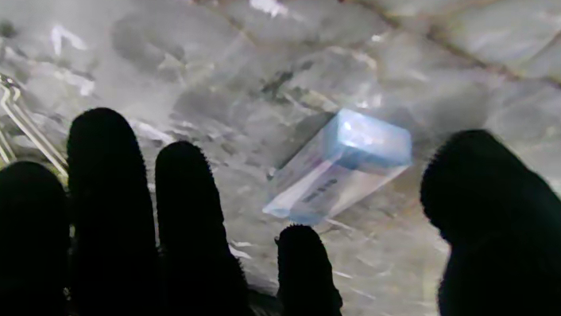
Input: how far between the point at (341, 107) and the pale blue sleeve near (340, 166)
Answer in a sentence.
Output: The segment joining the point at (341, 107) and the pale blue sleeve near (340, 166) has a length of 16 mm.
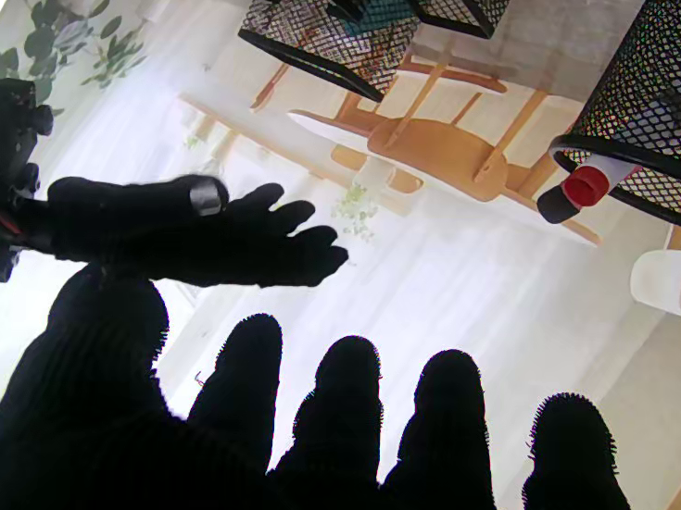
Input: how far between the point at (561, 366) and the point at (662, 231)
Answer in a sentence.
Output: The segment joining the point at (561, 366) and the point at (662, 231) has a length of 130 mm.
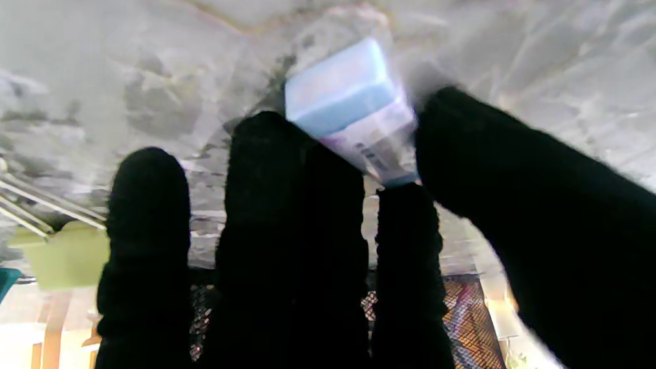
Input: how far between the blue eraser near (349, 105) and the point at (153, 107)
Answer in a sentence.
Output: The segment joining the blue eraser near (349, 105) and the point at (153, 107) has a length of 43 mm.
